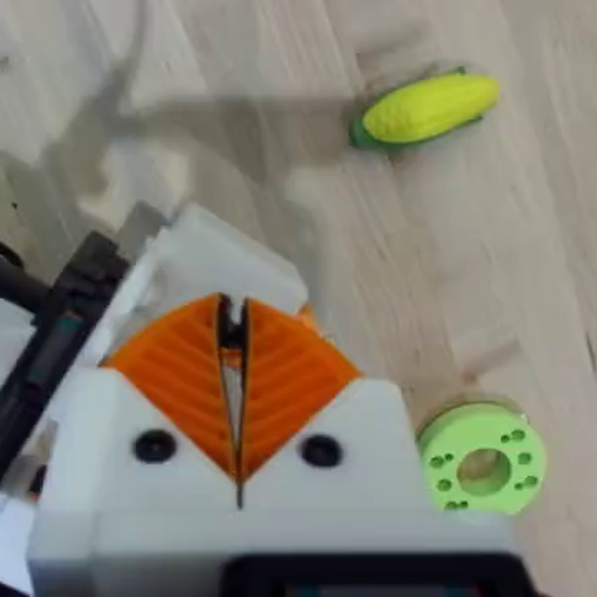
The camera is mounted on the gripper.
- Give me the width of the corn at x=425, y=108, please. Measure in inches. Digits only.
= 1.4
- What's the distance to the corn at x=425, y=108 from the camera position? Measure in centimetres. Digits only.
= 35.2
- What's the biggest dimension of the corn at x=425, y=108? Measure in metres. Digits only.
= 0.091
